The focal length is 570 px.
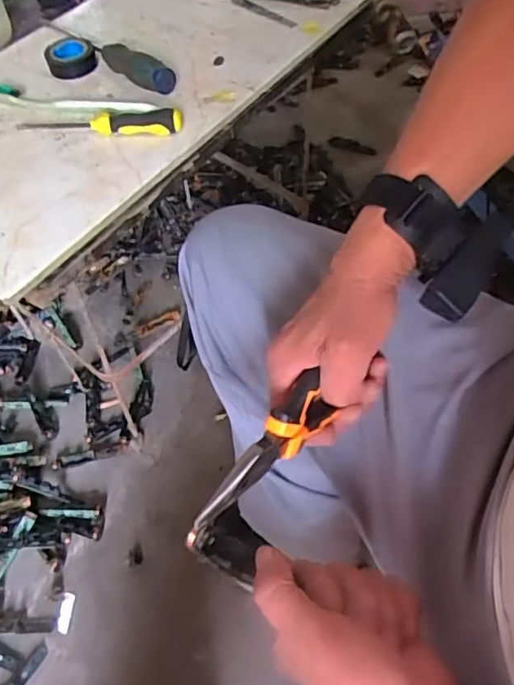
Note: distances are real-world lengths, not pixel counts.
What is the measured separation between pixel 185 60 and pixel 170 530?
0.57m

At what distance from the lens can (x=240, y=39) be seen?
0.61m

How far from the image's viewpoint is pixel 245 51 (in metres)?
0.59

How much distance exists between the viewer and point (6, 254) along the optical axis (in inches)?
17.87

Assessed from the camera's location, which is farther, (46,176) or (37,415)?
(37,415)

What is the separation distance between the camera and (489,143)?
32.7cm

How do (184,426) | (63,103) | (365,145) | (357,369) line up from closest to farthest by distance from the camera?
(357,369)
(63,103)
(184,426)
(365,145)

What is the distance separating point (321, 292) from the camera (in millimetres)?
357

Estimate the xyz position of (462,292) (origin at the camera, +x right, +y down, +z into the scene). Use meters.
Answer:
(0.127, -0.031, 0.354)

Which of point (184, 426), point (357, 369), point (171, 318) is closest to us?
point (357, 369)

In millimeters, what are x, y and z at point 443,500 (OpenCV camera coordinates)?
(117, 99, 356)

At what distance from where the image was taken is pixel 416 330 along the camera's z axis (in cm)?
40.2

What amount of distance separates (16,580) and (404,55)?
1.16 metres

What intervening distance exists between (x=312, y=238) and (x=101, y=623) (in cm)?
54.6

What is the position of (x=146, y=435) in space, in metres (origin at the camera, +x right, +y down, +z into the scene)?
(-0.166, 0.140, 0.849)

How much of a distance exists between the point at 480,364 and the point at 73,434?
2.117ft

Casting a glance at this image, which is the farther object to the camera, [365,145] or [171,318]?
[365,145]

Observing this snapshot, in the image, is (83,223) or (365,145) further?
(365,145)

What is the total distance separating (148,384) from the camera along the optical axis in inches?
34.41

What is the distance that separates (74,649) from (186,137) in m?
0.60

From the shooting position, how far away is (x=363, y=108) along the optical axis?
1170 millimetres

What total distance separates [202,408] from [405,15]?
2.988 feet

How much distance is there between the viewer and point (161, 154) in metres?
0.52
